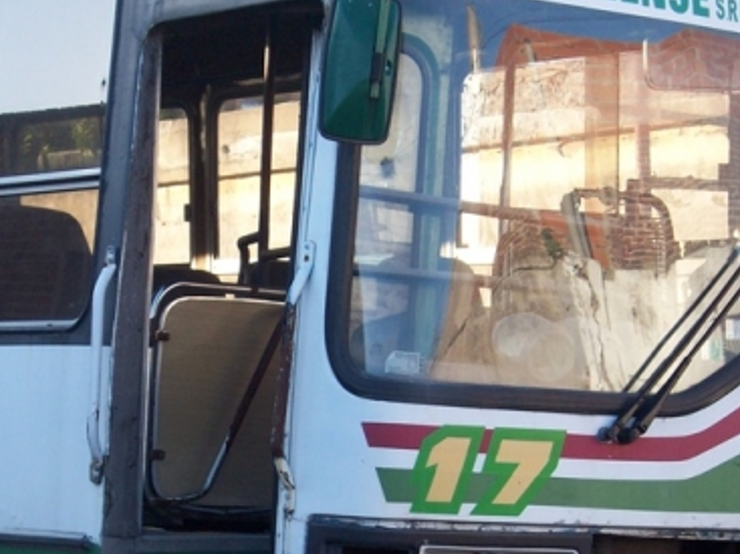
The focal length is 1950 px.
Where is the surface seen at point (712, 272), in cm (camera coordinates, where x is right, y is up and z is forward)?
(90, 1, 510)

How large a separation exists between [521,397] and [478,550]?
39 cm

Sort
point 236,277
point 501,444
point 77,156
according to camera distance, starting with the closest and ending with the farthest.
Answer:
1. point 501,444
2. point 77,156
3. point 236,277

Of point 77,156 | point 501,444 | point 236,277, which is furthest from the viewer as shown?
point 236,277

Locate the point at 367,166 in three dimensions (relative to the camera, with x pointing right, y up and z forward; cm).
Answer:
(0, 27, 473)

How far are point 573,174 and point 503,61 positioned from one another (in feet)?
1.17

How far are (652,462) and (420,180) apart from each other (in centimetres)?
93

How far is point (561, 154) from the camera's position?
499cm

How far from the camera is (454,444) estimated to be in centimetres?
464

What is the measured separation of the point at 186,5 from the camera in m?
5.25

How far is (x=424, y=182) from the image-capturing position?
4.79 meters

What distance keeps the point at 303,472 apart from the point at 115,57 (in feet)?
4.82

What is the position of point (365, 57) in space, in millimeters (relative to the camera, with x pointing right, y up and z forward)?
(-9, 513, 4568)

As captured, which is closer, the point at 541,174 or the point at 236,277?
the point at 541,174

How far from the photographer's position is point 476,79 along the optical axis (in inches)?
191

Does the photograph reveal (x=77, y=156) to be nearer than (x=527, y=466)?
No

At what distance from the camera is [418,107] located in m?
4.79

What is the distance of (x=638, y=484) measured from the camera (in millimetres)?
4879

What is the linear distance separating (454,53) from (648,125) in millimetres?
613

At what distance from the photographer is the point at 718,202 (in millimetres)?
5158

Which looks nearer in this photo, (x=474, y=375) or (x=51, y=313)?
(x=474, y=375)

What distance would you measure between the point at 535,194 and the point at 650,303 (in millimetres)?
425

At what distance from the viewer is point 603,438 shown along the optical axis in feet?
15.8
